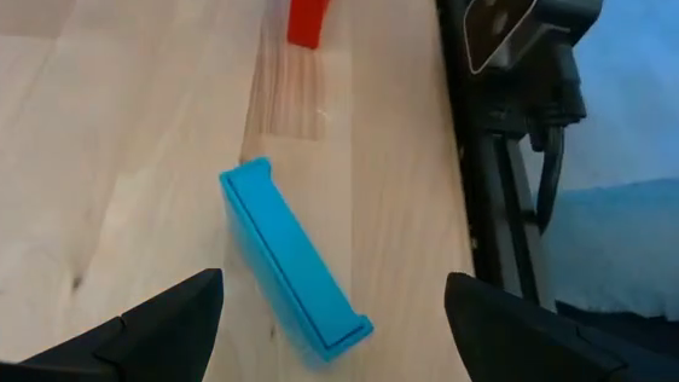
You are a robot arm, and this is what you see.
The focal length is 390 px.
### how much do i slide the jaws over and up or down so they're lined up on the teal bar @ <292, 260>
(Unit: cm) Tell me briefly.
Move the gripper 1.1cm left and 0.8cm up.

